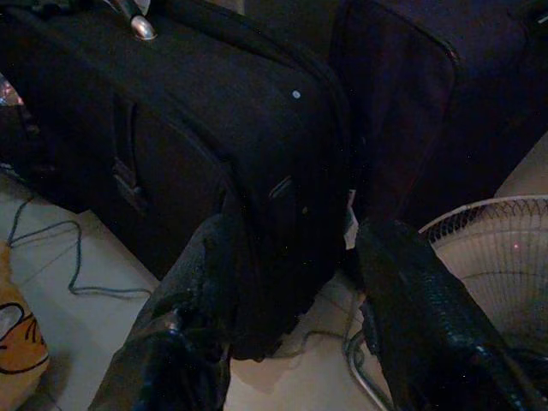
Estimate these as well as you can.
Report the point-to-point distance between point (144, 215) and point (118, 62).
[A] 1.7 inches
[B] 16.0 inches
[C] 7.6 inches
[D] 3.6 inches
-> C
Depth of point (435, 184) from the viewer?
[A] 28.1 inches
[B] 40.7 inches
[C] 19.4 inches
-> C
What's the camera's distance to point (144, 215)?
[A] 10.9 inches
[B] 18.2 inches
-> B
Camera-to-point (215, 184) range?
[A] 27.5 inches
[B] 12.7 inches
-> B
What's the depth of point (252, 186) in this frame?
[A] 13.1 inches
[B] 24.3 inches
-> A
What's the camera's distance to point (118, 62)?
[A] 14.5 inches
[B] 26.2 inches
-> A
